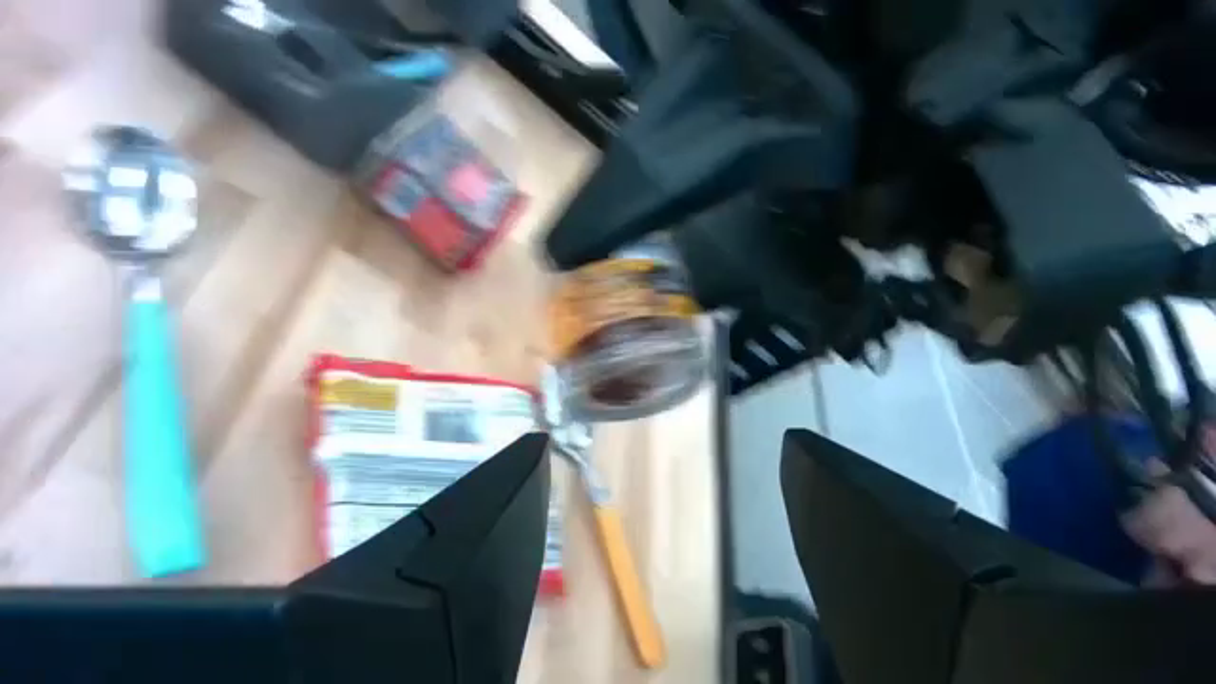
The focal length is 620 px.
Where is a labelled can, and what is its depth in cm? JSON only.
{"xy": [627, 342], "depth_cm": 14.8}
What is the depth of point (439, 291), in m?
0.374
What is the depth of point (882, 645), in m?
0.075
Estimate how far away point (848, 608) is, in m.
0.083
